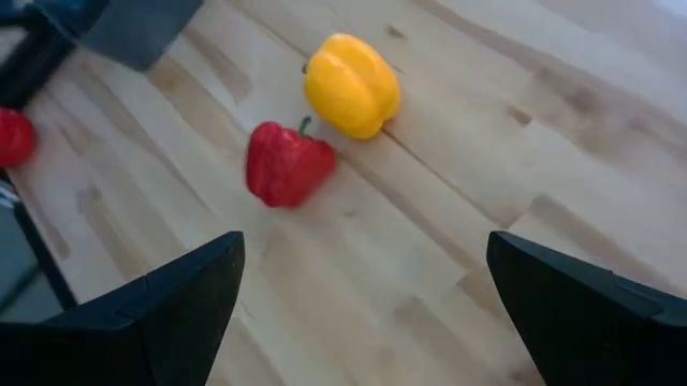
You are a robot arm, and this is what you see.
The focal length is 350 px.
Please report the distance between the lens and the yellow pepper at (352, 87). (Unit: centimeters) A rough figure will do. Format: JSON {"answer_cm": 27}
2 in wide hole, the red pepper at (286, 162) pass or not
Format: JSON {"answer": false}
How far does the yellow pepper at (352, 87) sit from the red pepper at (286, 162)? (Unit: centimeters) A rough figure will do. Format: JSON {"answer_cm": 8}
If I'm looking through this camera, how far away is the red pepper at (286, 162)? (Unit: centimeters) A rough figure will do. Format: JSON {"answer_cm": 28}
